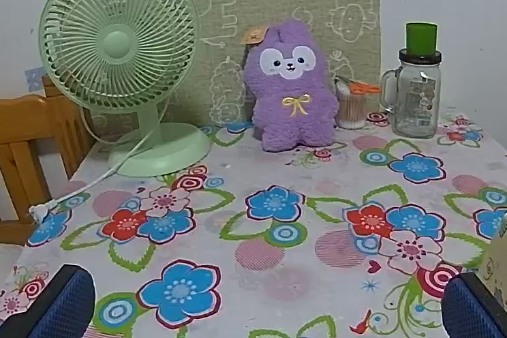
(1) Suppose each object is pasted where the other one was. Is the green lid now to the left or right of the purple plush toy? Format: JSON
Solution: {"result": "left"}
(2) If the green desk fan and the purple plush toy exchange spots in this image, where does the purple plush toy sit relative to the green desk fan, right or left? Format: JSON
Solution: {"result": "left"}
(3) Rotate this image 180 degrees: would the purple plush toy then appear higher than the green desk fan? Format: JSON
Solution: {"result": "yes"}
(4) Which of the green lid or the green desk fan could be slid left, as the camera sees it, without getting any closer to the other? Format: JSON
Solution: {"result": "the green desk fan"}
